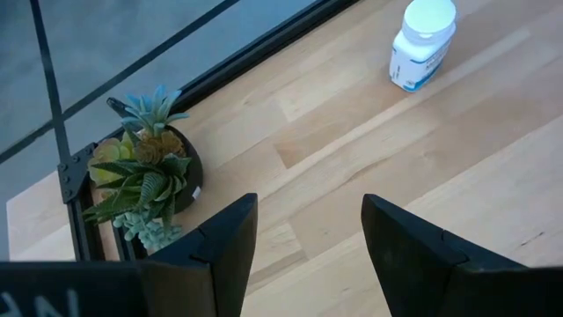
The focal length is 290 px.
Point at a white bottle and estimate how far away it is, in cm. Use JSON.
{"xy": [423, 39], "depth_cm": 23.6}
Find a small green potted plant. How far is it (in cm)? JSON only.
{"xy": [143, 165], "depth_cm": 24.6}
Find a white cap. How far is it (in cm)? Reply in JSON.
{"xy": [428, 20], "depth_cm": 23.4}
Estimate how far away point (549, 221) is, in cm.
23.8
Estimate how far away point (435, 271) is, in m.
0.062
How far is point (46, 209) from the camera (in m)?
0.391
